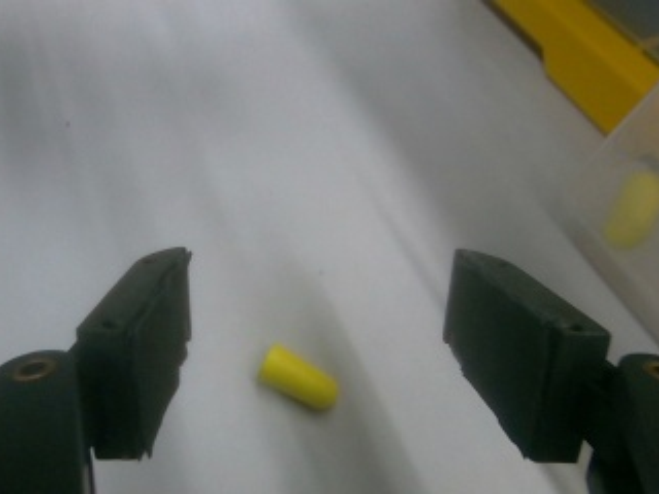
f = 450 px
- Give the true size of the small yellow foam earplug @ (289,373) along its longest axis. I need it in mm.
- 25 mm
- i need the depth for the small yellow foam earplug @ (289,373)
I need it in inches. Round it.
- 5 in
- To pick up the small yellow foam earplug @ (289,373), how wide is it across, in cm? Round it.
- 1 cm
